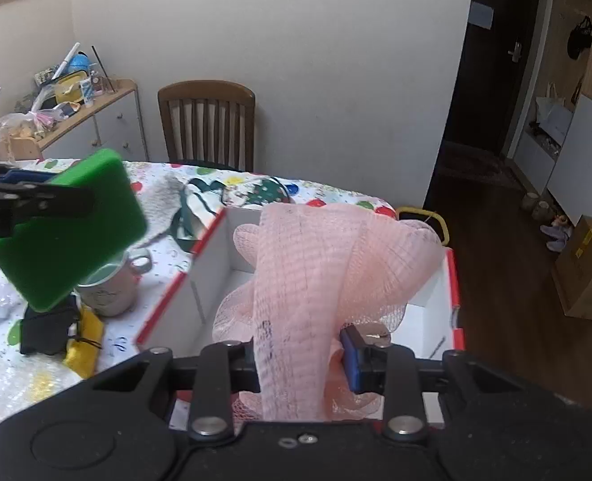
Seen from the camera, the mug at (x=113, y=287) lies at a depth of 14 in.
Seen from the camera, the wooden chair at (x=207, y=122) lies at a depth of 50 in.
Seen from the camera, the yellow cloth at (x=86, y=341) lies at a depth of 12 in.
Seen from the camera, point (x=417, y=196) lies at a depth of 54 in.
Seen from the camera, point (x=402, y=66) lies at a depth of 41 in.
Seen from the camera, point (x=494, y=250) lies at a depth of 65 in.
